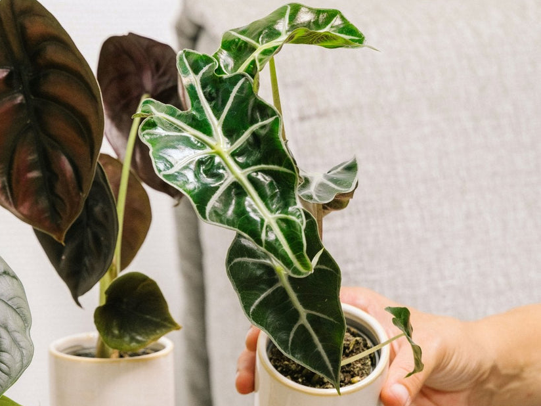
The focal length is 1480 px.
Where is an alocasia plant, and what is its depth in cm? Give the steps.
Pixel: (261, 181)
Opposite edges: (225, 35), (336, 385)
Size in the image = sqrt((336 - 225)^2 + (385 - 35)^2) = 367 px
Actual size: about 17.9 cm
Distance = focal length * actual size / size in the image = 1480 * 17.9 / 367 = 72.2 cm
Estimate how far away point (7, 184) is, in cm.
75.3
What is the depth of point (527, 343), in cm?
97.0
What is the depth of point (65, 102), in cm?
75.5
